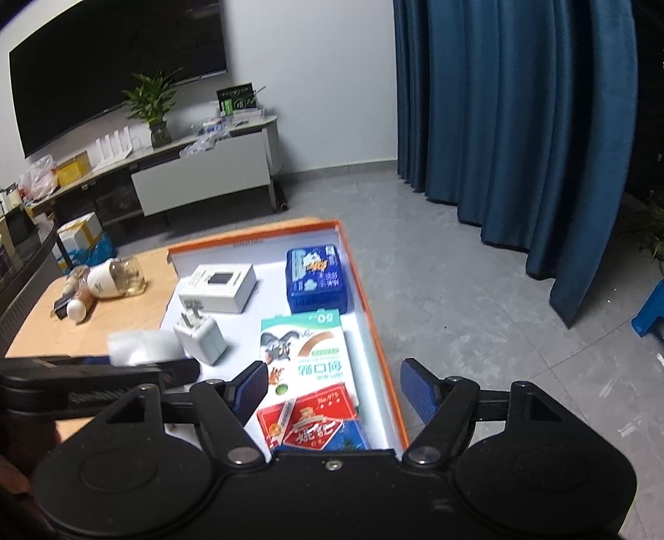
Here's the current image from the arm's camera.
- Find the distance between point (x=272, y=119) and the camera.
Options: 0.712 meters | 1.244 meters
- 1.244 meters
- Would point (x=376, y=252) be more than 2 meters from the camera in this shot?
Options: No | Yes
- No
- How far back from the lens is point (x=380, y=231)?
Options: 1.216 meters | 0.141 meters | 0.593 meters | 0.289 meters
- 1.216 meters
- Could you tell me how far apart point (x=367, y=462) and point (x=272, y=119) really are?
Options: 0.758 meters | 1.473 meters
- 1.473 meters
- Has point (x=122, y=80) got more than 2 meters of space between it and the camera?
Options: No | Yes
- No
